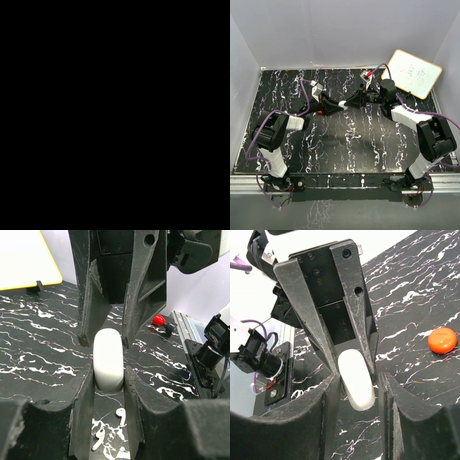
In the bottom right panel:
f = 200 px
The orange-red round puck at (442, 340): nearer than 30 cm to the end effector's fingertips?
yes

